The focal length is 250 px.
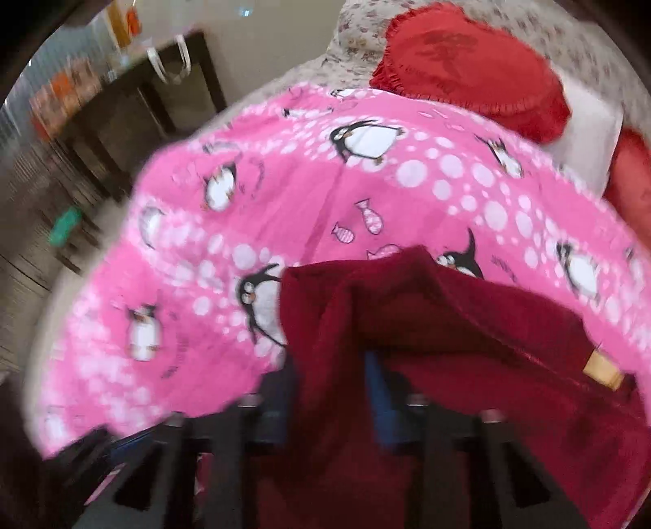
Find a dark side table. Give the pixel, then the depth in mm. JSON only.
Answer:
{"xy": [157, 108], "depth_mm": 1316}

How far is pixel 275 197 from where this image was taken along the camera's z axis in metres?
0.152

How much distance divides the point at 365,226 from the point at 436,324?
0.067 metres

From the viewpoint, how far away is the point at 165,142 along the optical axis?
1524 mm

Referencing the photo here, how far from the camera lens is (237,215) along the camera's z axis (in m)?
0.158

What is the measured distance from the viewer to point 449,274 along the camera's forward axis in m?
0.100

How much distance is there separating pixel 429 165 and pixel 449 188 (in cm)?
2.1

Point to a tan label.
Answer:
(602, 370)

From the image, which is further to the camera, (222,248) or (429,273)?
(222,248)

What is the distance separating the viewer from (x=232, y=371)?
14.4cm

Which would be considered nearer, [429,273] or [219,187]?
[429,273]

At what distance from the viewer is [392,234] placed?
0.436ft

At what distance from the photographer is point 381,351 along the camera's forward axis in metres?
0.110

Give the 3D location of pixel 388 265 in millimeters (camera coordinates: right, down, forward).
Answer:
(25, -10, 103)

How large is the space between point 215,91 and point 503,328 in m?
1.768

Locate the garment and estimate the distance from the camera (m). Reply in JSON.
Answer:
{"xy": [468, 326], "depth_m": 0.097}

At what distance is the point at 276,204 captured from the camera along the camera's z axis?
0.493ft

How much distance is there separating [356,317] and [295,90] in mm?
438

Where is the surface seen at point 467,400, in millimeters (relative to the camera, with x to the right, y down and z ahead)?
(64, 52, 95)

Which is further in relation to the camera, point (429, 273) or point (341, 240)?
point (341, 240)
